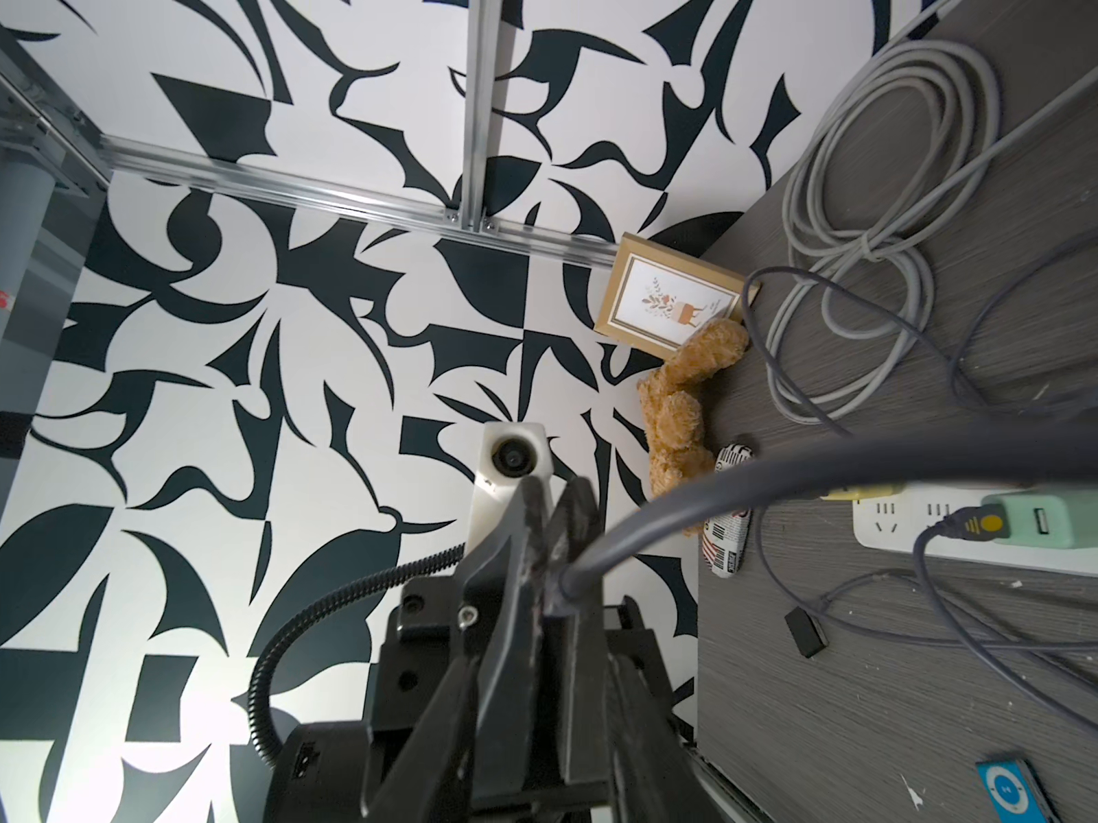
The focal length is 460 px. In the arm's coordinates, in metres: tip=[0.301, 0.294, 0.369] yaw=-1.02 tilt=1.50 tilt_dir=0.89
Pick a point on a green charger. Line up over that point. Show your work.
Green charger: pixel (1054, 519)
Going straight down, the gripper lands at: (584, 680)
Error right in the picture ≈ -0.047 m (as if seen from straight overhead; perspective puts the point's pixel right of the landing spot)
Error up in the picture ≈ 0.099 m
Picture right, in the arm's axes = (cos(yaw), sin(yaw)) = (cos(-1.02), sin(-1.02)) = (0.523, -0.852)
Picture up, in the arm's axes = (-sin(yaw), cos(yaw)) = (0.852, 0.523)
Move = error right × picture right + error up × picture up = -0.047 × (0.523, -0.852) + 0.099 × (0.852, 0.523) = (0.060, 0.092) m
Target = tip + move = (0.301, 0.294) + (0.060, 0.092) = (0.361, 0.386) m
Distance to move = √(0.060² + 0.092²) = 0.110 m
Lined up before moving (within 0.02 m)? 0.110 ≥ 0.02, so no
